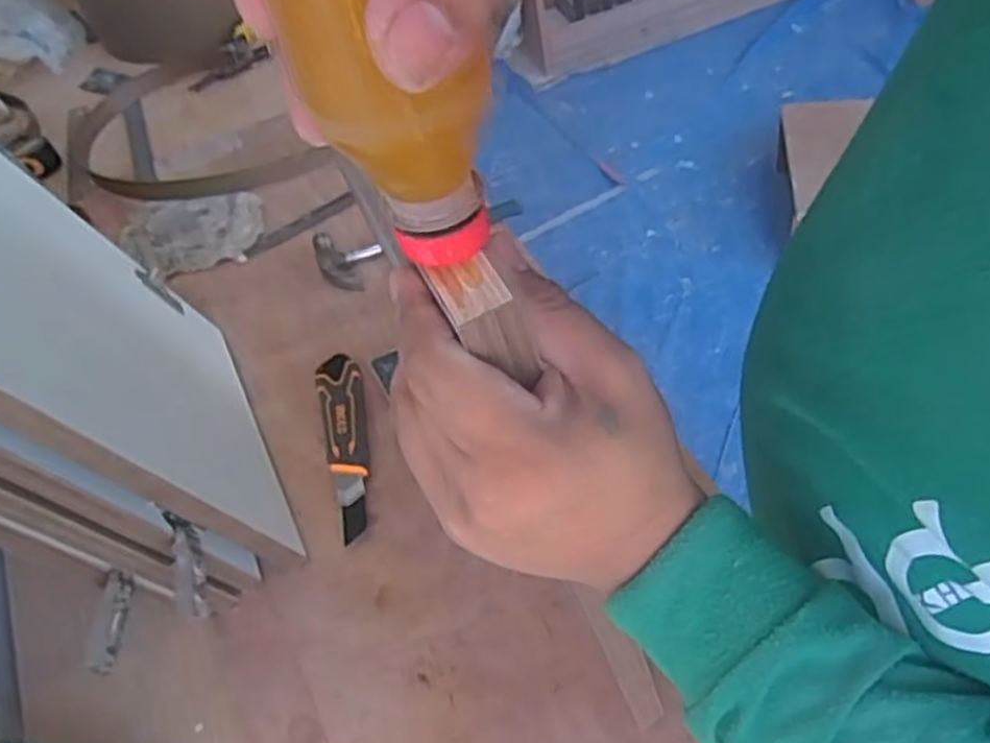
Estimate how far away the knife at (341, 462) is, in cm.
80.8
